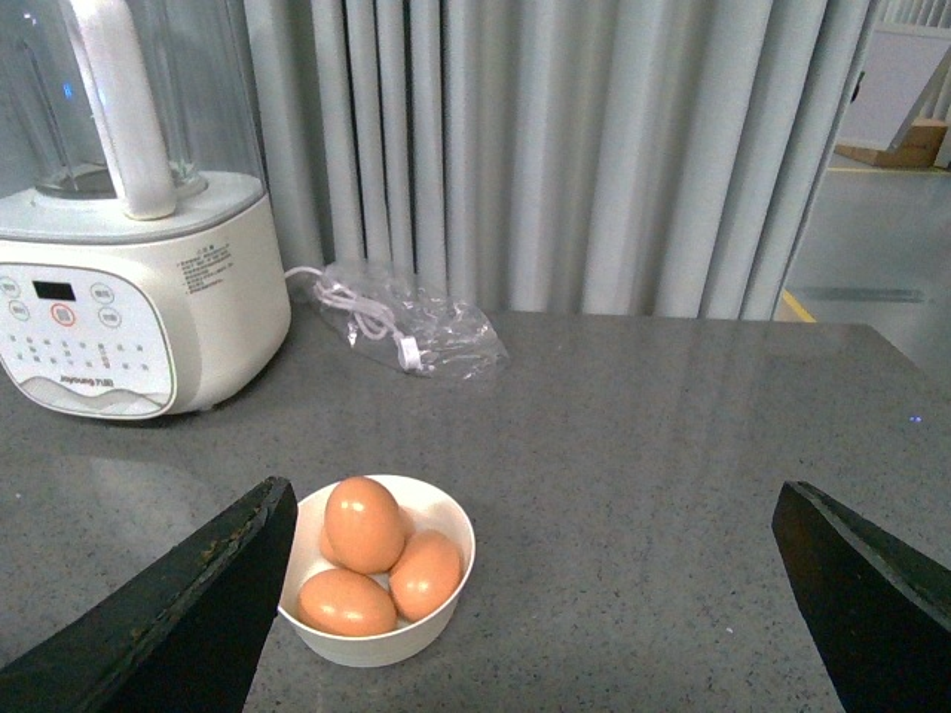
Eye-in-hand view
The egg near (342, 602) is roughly 3.5 centimeters across.
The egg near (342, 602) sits 31.4 centimeters from the camera.
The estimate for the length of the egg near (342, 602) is 5.2 centimeters.
